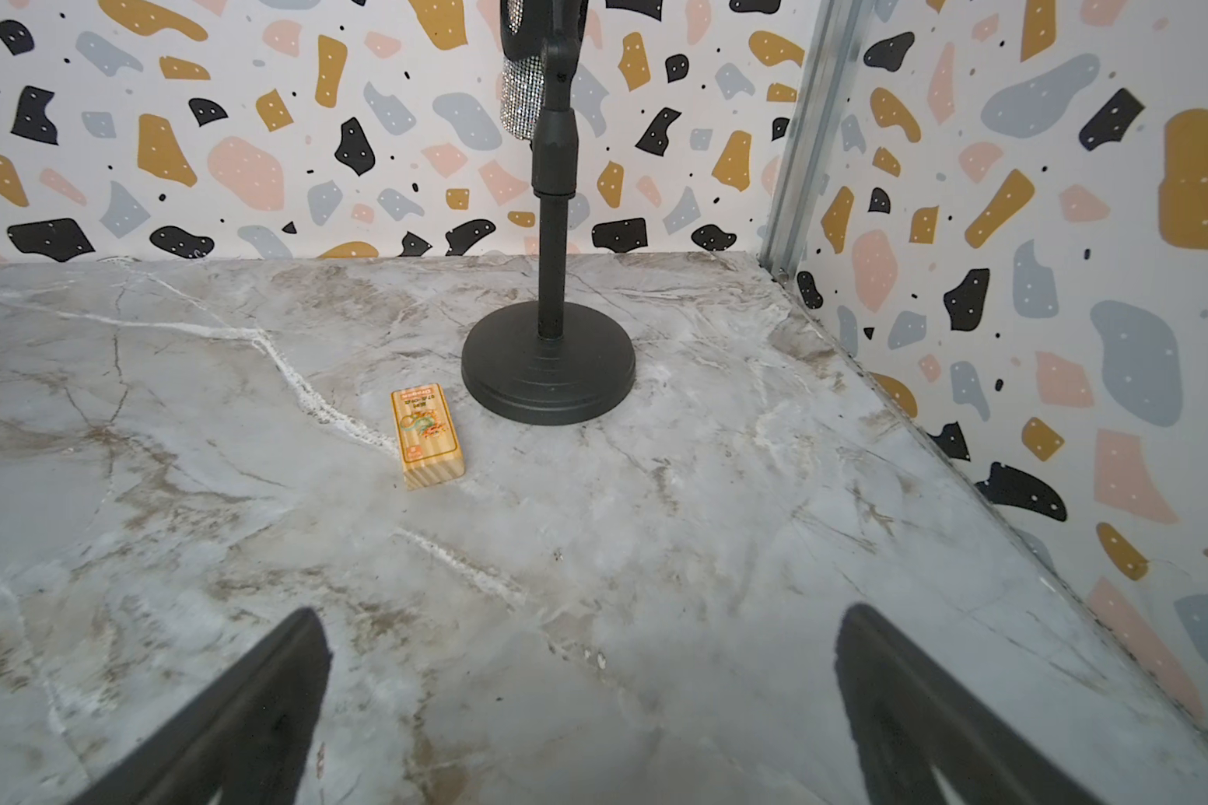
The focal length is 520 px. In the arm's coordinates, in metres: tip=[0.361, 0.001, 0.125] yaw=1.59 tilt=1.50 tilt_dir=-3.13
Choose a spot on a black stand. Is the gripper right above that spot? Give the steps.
Black stand: at (545, 356)
Spot straight below the gripper: below the image
Error right in the image: about -0.015 m
Error up in the image: about 0.215 m
Image right, in the arm's axes = (cos(yaw), sin(yaw)) = (cos(1.59), sin(1.59)) = (-0.019, 1.000)
Image up, in the arm's axes = (-sin(yaw), cos(yaw)) = (-1.000, -0.019)
Move = error right * image right + error up * image up = -0.015 * (-0.019, 1.000) + 0.215 * (-1.000, -0.019) = (-0.215, -0.019) m
Goal = tip + move = (0.361, 0.001) + (-0.215, -0.019) = (0.146, -0.018) m
Length of the move = sqrt((-0.215)^2 + (-0.019)^2) = 0.216 m
Lined up (within 0.02 m)? 0.216 >= 0.02, so no
